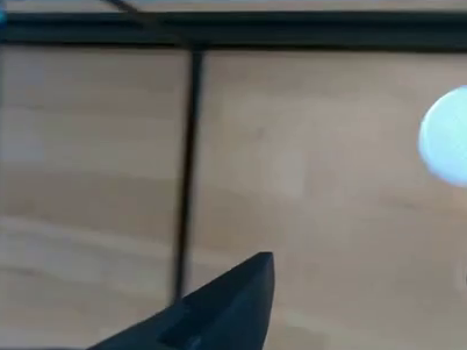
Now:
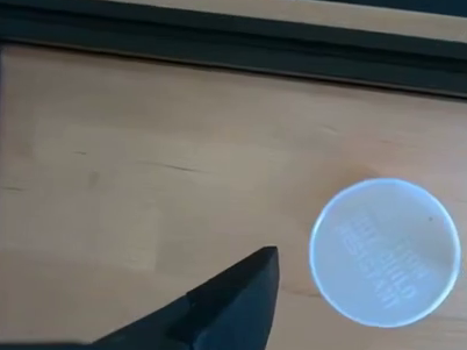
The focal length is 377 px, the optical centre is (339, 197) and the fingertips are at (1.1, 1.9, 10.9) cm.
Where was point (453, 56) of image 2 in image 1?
out of view
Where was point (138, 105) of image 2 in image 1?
[294, 80]
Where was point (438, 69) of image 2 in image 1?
out of view
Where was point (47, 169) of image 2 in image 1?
[230, 128]
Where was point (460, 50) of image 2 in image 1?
out of view
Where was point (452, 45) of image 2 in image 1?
out of view
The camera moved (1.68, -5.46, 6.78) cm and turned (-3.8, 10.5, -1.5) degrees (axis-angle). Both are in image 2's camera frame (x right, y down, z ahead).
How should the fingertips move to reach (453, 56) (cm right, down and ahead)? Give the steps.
Match in image 1: out of view, so can't triangulate
Estimated depth ≈ 14.8 cm
Right of the camera = (x − centre x) × depth / focal length = (453 − 339) × 14.8 / 377 = 4.5 cm
Down from the camera = (y − centre y) × depth / focal length = (56 − 197) × 14.8 / 377 = -5.5 cm
Offset = (right, down, depth) − fingertips = (4.5, -5.5, 14.8) − (1.1, 1.9, 10.9) = (3.4, -7.4, 3.9) cm
Between the fingers? no
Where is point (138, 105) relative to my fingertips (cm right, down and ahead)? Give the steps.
Match in image 1: (294, 80)
Lens distortion: small
With the camera's turn undone = (294, 80) rotated by (3.8, -10.5, 1.5) degrees = (223, 44)
Disparity in x = 223 − 138 = 85 px
Pixels from centre = 223 − 339 = -116 px
Depth = (focal length × move right − pixels from centre × move ahead) / disparity = (377 × 1.68 − (-116) × 6.78) / 85 = (633.36 − (-786.48)) / 85 = 1419.84 / 85 = 16.7 cm
Right of the camera = (x − centre x) × depth / focal length = (138 − 339) × 16.7 / 377 = -8.9 cm
Down from the camera = (y − centre y) × depth / focal length = (105 − 197) × 16.7 / 377 = -4.1 cm
Offset = (right, down, depth) − fingertips = (-8.9, -4.1, 16.7) − (1.1, 1.9, 10.9) = (-10.0, -6.0, 5.8) cm
Between the fingers? no
